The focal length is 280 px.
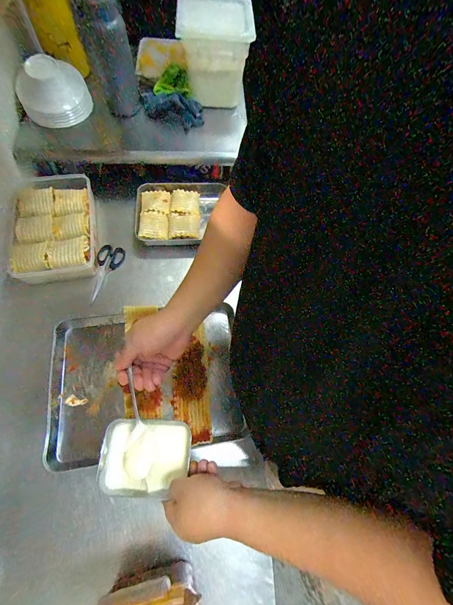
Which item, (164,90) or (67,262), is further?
(164,90)

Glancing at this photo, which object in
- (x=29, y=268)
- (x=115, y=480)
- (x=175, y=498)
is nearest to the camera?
(x=175, y=498)

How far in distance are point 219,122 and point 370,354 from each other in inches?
29.87

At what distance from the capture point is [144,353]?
0.441m

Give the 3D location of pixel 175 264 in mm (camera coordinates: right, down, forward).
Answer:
(-137, -102, 755)

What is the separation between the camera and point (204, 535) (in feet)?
1.136

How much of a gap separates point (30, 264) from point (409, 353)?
2.415 ft

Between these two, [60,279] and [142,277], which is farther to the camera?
[142,277]

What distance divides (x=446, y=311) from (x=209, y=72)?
0.827m

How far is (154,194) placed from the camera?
2.581 ft

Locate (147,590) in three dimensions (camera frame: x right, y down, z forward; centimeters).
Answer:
(-10.6, 38.5, 38.0)

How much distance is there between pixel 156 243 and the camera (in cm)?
73.5

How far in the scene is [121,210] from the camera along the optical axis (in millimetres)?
778

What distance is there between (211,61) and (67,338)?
787 mm

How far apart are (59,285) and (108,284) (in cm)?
10.9

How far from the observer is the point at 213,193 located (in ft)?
2.704

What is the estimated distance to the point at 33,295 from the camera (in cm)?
66.3

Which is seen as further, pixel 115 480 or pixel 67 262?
pixel 67 262

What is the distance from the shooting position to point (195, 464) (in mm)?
439

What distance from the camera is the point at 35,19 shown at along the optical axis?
0.554 meters

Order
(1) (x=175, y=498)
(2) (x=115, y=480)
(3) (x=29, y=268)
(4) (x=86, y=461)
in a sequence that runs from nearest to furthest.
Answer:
(1) (x=175, y=498) < (2) (x=115, y=480) < (4) (x=86, y=461) < (3) (x=29, y=268)

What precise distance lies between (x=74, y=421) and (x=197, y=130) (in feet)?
2.572

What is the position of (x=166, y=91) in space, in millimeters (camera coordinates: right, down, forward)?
(-168, -586, 782)
